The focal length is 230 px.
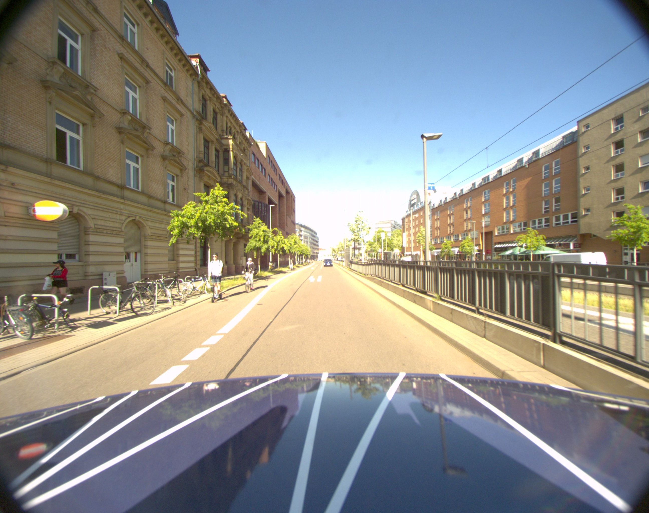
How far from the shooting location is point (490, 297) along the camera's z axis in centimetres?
382

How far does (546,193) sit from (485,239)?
1094cm

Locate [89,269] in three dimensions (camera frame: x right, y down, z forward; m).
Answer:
(-10.24, 0.46, 9.86)

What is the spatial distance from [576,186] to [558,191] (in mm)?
2561

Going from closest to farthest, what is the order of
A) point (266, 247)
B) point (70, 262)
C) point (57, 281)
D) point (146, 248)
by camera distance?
point (57, 281)
point (70, 262)
point (146, 248)
point (266, 247)

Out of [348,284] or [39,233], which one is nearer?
[39,233]

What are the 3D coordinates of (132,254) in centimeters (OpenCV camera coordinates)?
(-1057, -27, 1245)

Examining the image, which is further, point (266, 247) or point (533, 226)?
point (533, 226)

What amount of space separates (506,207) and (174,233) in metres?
53.7

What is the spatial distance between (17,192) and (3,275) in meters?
2.76

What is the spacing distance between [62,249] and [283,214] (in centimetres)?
4719

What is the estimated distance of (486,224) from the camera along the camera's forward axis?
51.9 meters

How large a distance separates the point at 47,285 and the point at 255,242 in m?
15.3

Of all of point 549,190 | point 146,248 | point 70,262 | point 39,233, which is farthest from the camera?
point 549,190

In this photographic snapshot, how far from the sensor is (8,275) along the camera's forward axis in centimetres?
737

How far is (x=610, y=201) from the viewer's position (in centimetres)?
2699

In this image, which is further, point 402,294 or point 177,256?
point 177,256

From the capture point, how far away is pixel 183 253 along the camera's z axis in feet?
53.1

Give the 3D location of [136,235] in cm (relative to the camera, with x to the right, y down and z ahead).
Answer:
(-1053, -130, 1269)

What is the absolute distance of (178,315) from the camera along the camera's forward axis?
303 inches

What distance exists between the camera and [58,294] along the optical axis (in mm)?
7682

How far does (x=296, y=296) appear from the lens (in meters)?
10.5

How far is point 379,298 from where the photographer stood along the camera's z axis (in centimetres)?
908
